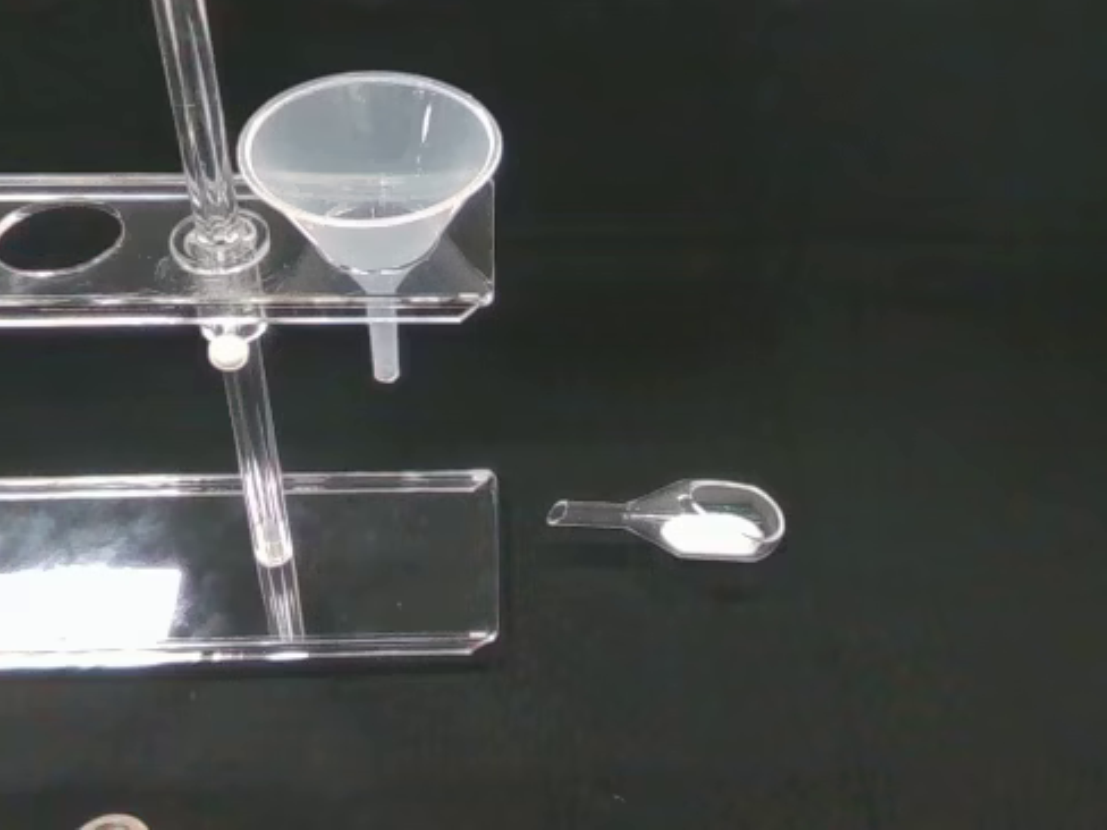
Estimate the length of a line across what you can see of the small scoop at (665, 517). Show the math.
Actual size ≈ 10.6 cm
Opposite edges: (550, 511), (785, 524)
Size in pixels = sqrt((785 - 550)^2 + (524 - 511)^2) = 235 px
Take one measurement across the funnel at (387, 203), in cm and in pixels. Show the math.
Actual size ≈ 7.5 cm
Opposite edges: (316, 251), (498, 131)
Size in pixels = sqrt((498 - 316)^2 + (251 - 131)^2) = 218 px
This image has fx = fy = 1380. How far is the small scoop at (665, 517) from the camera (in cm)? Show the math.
Distance from the camera = focal length * actual size / size in pixels = 1380 * 10.6 / 235 = 62.2 cm
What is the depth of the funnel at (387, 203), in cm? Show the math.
Distance from the camera = focal length * actual size / size in pixels = 1380 * 7.5 / 218 = 47.5 cm
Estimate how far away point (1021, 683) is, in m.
0.58
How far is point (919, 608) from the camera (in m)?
0.60
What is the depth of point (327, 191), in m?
0.51
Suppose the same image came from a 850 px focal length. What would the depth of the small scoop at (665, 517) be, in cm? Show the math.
Distance from the camera = focal length * actual size / size in pixels = 850 * 10.6 / 235 = 38.3 cm
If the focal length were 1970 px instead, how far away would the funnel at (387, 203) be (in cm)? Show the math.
Distance from the camera = focal length * actual size / size in pixels = 1970 * 7.5 / 218 = 67.8 cm
